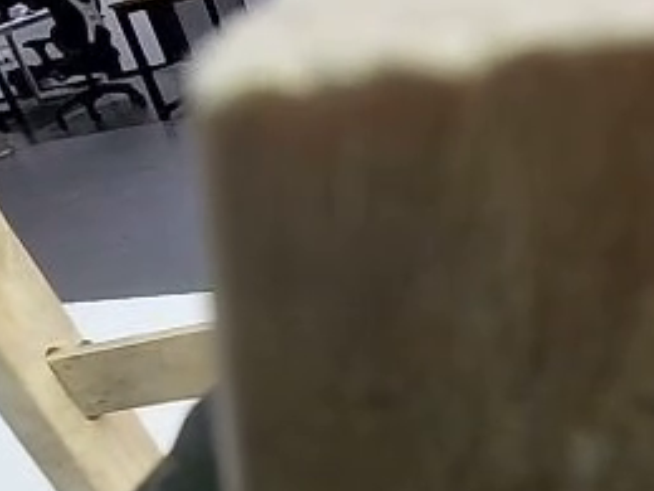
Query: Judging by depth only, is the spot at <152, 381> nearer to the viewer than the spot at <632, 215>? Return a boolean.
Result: False
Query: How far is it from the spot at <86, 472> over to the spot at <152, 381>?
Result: 3 centimetres.
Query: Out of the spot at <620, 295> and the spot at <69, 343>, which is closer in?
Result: The spot at <620, 295>.
